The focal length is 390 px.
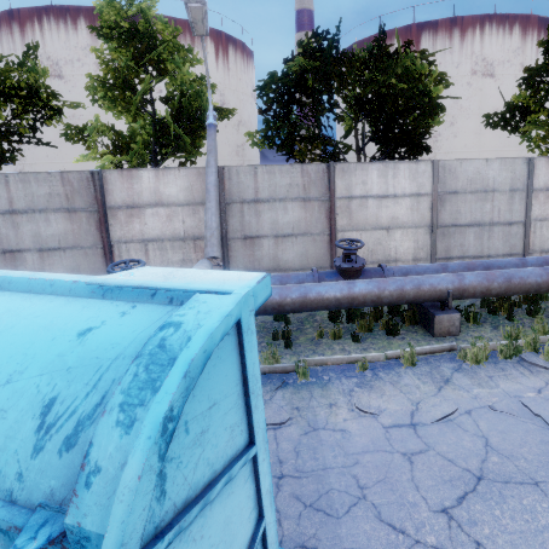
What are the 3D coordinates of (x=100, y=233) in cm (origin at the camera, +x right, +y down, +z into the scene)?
(-427, -107, 1019)

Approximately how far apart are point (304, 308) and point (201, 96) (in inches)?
395

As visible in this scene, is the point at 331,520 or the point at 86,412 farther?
the point at 331,520

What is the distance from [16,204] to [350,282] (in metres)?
8.18

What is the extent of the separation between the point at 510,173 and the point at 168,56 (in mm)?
13332

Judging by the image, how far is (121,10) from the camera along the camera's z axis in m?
14.2

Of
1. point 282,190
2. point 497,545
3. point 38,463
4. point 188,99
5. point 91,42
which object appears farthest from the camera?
point 91,42

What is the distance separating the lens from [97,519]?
1.85m

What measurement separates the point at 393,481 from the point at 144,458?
12.4ft

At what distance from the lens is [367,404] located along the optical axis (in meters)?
5.97

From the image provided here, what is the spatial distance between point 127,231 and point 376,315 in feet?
21.6

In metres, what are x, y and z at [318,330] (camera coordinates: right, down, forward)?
(0.99, 1.17, 8.41)

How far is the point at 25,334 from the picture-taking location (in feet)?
9.10

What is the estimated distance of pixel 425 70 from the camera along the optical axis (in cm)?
1230

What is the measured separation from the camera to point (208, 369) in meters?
2.26

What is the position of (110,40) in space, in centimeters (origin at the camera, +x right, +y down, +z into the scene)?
(-633, -919, 1511)

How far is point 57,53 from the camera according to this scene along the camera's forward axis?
6450 cm

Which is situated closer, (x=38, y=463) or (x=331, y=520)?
(x=38, y=463)

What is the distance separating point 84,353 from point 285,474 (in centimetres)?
334

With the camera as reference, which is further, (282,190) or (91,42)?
(91,42)

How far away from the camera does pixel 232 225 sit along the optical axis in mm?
10314

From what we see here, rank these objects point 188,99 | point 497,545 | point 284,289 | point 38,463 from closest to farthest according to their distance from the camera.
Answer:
point 38,463 → point 497,545 → point 284,289 → point 188,99

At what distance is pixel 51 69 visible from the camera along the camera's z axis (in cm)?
6548
